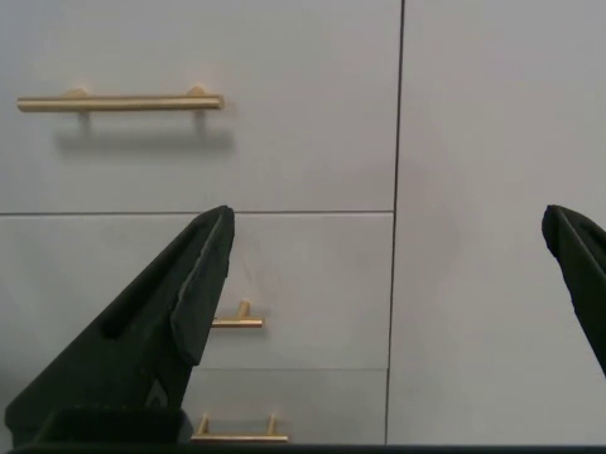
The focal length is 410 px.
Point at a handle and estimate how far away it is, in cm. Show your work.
Location: (75, 101)
Edges: (18, 100), (222, 98)
Size in pixels = √((222 - 18)² + (100 - 98)²) = 204 px
Physical size ≈ 14.7 cm
Distance = focal length · physical size / size in pixels = 410 · 14.7 / 204 = 29.5 cm
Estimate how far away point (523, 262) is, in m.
0.42
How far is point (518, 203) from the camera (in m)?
0.39
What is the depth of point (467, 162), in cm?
36.6
